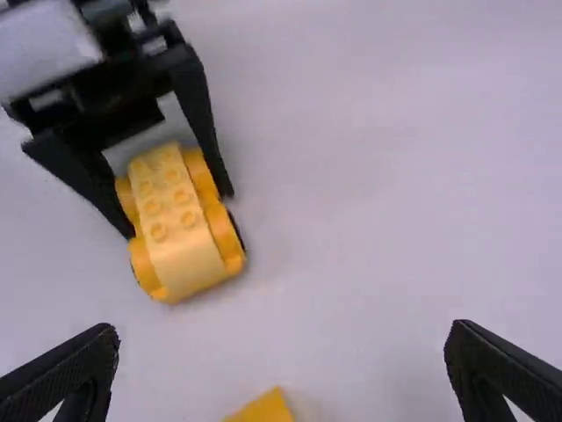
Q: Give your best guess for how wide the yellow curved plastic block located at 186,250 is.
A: Best guess: 2.0 inches.
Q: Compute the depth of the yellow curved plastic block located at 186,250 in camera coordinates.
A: Looks like 6.6 inches.
